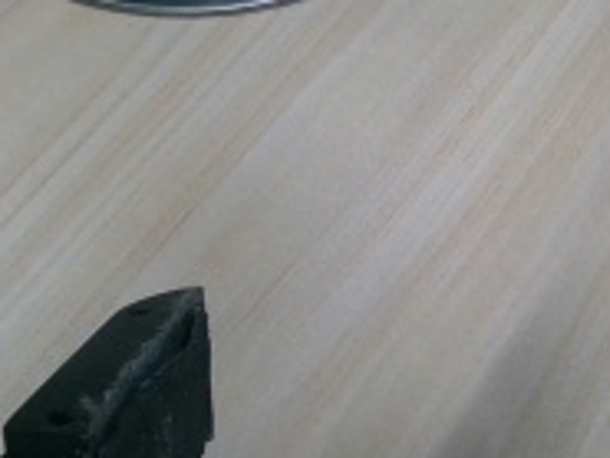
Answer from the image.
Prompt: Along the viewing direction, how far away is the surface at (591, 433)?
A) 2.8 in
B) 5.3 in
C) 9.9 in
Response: B

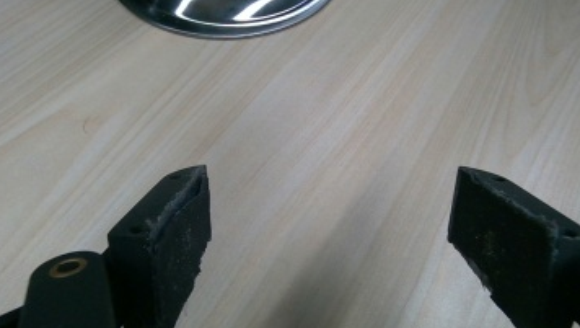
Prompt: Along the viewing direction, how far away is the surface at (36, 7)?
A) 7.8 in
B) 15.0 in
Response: A

